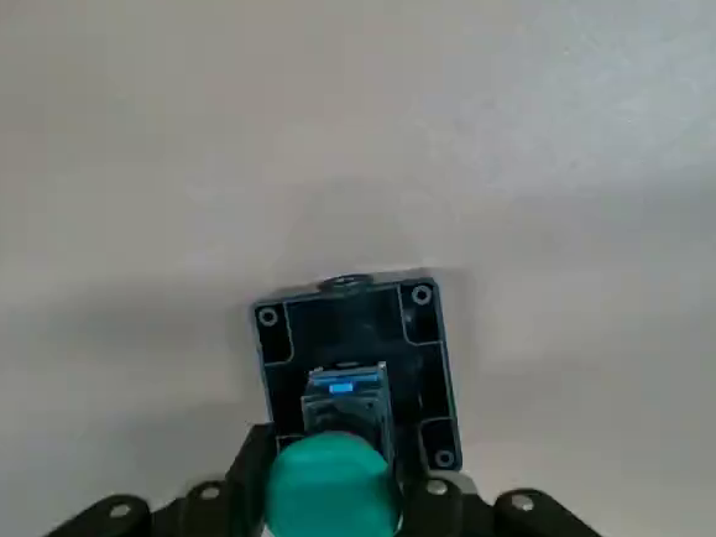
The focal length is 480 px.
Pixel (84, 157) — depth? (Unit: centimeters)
Somewhere near 21.4 cm.
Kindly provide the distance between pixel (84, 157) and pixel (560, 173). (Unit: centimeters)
About 20.7 cm.
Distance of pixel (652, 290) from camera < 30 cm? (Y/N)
Y
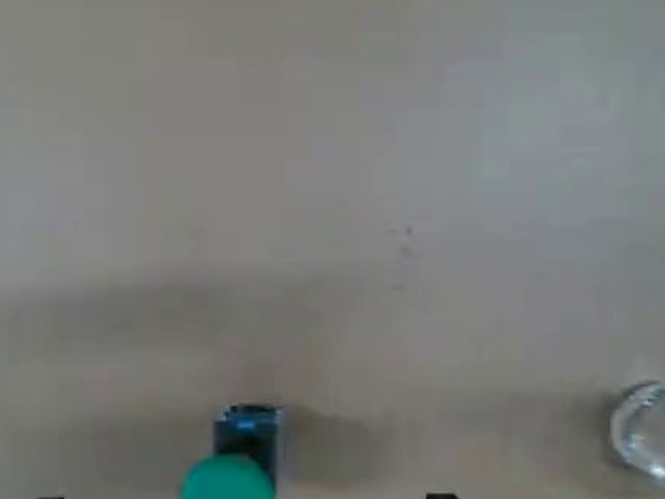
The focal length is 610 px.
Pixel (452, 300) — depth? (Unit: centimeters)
Somewhere near 29.8 cm.
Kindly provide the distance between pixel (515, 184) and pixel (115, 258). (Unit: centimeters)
About 19.9 cm.
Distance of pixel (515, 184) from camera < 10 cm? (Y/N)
N
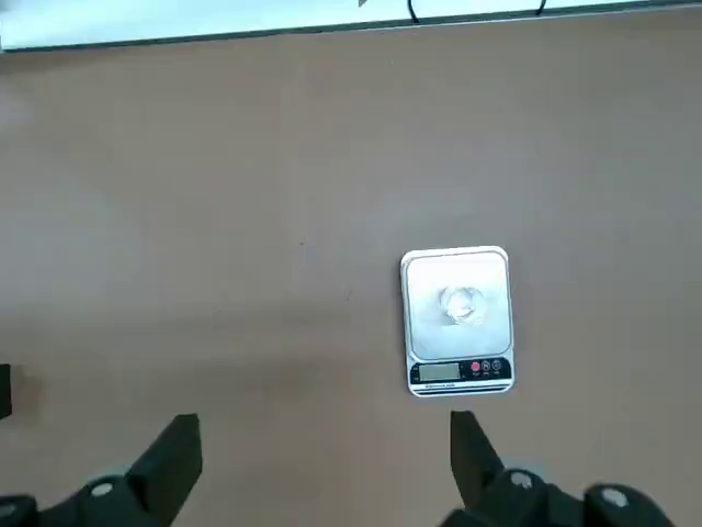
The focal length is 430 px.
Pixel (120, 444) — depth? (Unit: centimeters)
Somewhere near 61.6 cm.
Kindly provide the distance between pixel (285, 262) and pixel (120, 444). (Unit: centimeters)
About 36.1 cm.
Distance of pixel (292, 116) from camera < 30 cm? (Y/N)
N
